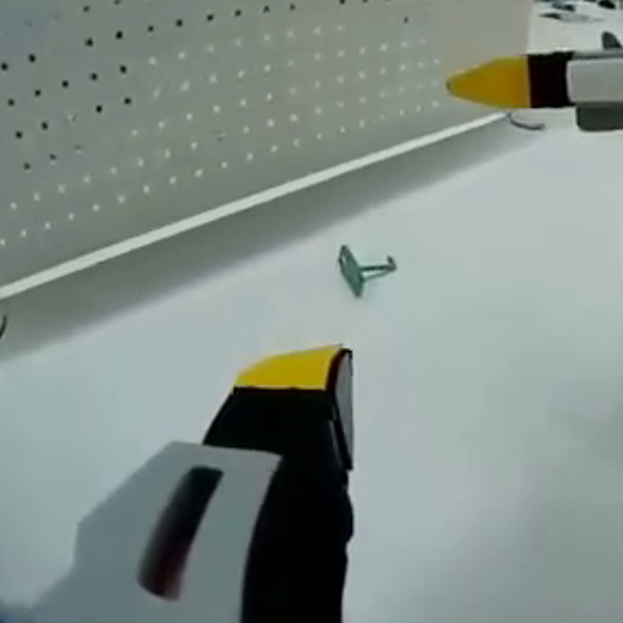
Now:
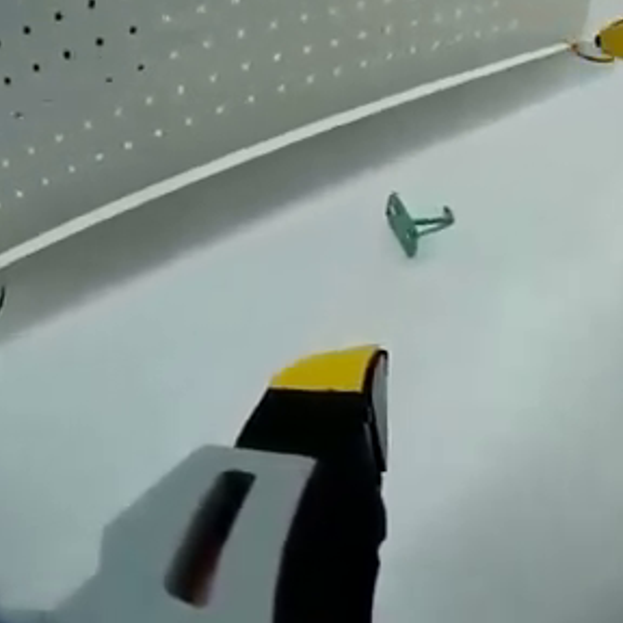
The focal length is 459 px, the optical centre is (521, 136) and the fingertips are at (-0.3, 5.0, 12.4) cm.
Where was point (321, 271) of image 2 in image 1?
[286, 308]
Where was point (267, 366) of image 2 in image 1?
[234, 372]
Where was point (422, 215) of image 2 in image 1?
[368, 262]
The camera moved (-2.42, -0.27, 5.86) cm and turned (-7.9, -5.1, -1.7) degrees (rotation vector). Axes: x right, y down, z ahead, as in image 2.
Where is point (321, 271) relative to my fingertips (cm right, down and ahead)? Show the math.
Same point in image 1: (286, 308)
Lens distortion: too large to triangulate
Estimated depth ≈ 24.2 cm
Right of the camera ≈ -11.7 cm
Down from the camera ≈ 7.9 cm
Offset = (right, down, depth) − fingertips = (-11.7, 7.9, 24.2) − (-0.3, 5.0, 12.4) = (-11.4, 2.9, 11.8) cm
Would the fingertips close on that exact spot? no
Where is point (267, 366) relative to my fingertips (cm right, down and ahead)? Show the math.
Same point in image 1: (234, 372)
Lens distortion: too large to triangulate
Estimated depth ≈ 18.3 cm
Right of the camera ≈ -12.8 cm
Down from the camera ≈ 11.5 cm
Offset = (right, down, depth) − fingertips = (-12.8, 11.5, 18.3) − (-0.3, 5.0, 12.4) = (-12.5, 6.5, 5.9) cm
Would the fingertips close on that exact spot? no
